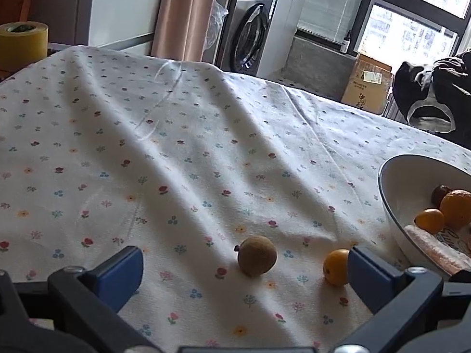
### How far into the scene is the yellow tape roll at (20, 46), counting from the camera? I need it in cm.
about 37.4 cm

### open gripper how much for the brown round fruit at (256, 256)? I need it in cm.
about 2.6 cm

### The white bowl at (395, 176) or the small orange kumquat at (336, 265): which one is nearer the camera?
the small orange kumquat

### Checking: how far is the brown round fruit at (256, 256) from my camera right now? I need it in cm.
about 21.8 cm

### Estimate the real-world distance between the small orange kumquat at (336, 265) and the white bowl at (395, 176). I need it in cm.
about 14.3 cm

